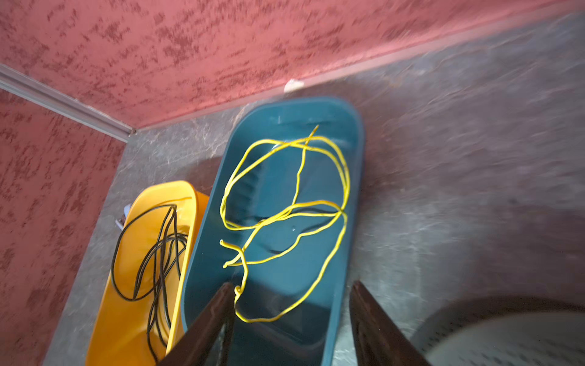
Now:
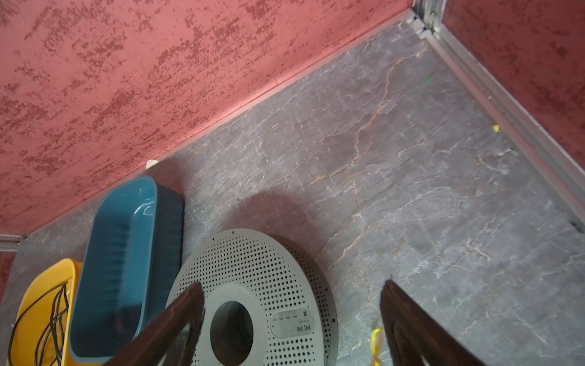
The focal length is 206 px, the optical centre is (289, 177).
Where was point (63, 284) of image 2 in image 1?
[172, 205]
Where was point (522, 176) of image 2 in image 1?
out of view
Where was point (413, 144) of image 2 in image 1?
out of view
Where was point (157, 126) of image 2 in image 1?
[343, 23]
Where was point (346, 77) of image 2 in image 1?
out of view
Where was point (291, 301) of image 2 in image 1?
out of view
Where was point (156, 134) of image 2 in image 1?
[330, 37]
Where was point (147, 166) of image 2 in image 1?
[287, 88]
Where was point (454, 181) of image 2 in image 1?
out of view
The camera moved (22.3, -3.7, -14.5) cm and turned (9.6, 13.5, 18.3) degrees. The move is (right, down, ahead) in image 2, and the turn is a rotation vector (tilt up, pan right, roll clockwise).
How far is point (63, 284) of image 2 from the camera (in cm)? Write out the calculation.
Match in image 1: (172, 205)
Lens distortion: small, but non-square pixels can throw off triangulation
Depth by eye ≈ 40.1 cm
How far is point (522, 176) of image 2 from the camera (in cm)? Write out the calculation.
Match in image 1: out of view, so can't triangulate
Depth by eye ≈ 21.2 cm
